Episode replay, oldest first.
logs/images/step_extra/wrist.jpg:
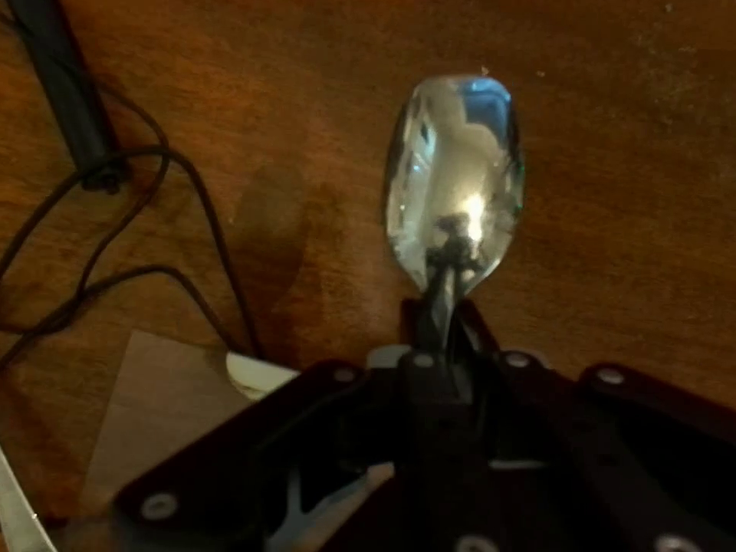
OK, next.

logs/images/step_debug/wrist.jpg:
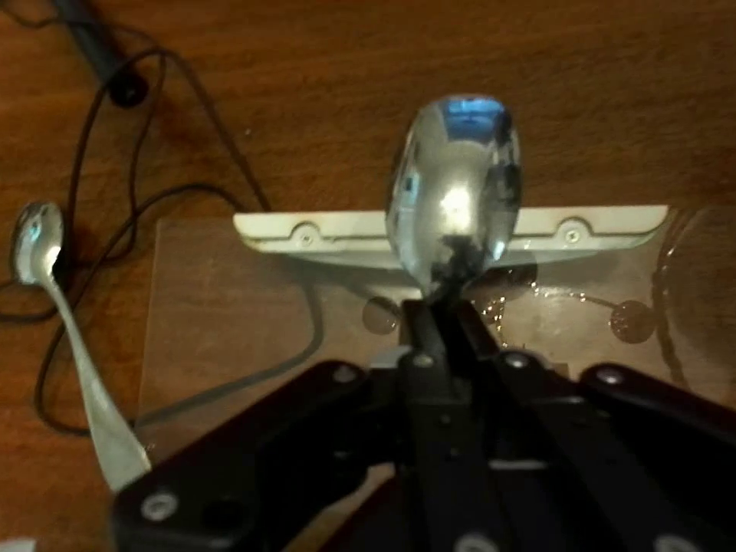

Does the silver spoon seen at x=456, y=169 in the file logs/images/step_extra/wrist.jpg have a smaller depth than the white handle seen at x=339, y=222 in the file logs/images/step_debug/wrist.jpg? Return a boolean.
True
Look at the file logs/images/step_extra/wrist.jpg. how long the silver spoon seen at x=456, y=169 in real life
0.067 m
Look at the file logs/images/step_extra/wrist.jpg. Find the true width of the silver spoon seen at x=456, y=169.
0.037 m
